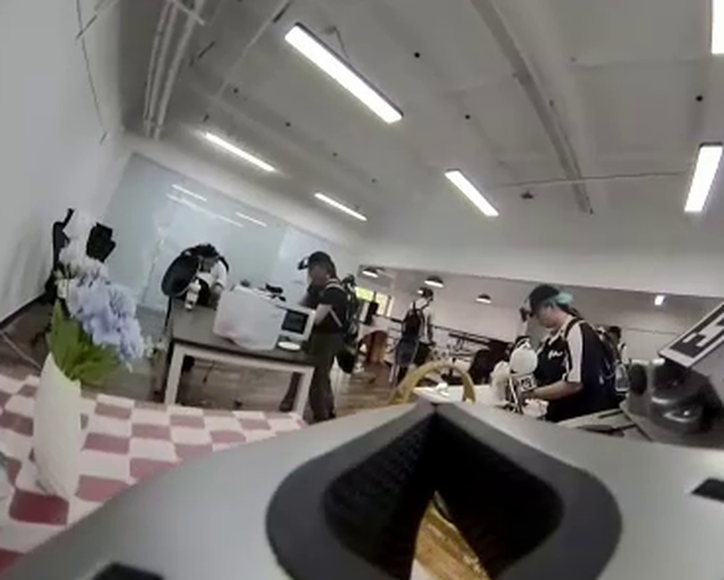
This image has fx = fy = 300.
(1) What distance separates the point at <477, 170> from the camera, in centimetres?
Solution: Around 396.8 centimetres
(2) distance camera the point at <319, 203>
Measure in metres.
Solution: Around 5.690 metres
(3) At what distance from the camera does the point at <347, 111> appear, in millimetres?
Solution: Around 3615 millimetres
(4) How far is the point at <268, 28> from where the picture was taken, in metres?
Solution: Around 2.450 metres
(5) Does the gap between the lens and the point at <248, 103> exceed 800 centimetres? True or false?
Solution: False
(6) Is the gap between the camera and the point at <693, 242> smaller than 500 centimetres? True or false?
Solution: True
